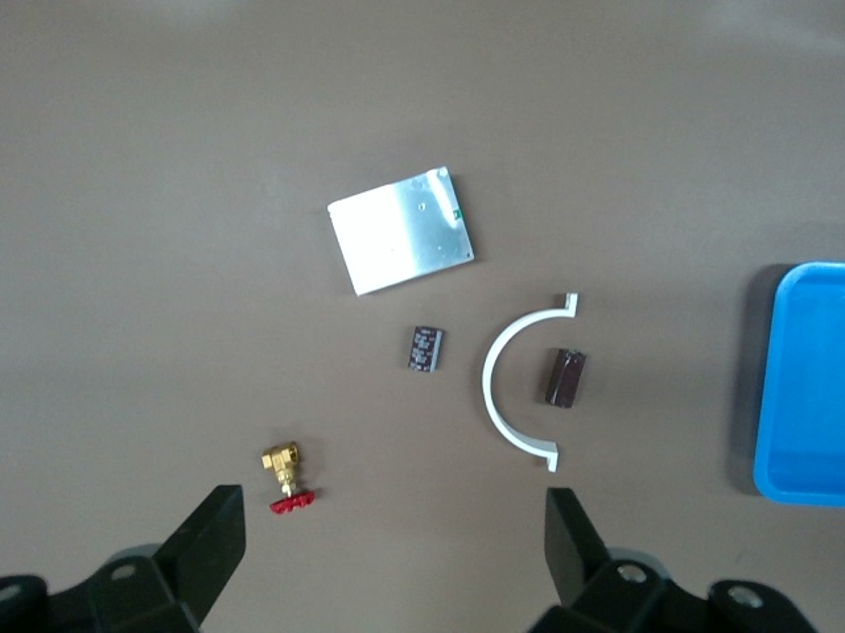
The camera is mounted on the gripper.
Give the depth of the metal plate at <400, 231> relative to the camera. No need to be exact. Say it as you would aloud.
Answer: fifty-three centimetres
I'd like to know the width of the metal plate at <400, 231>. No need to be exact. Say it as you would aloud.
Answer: thirteen centimetres
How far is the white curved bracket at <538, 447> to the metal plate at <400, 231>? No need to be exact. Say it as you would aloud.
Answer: twenty-eight centimetres
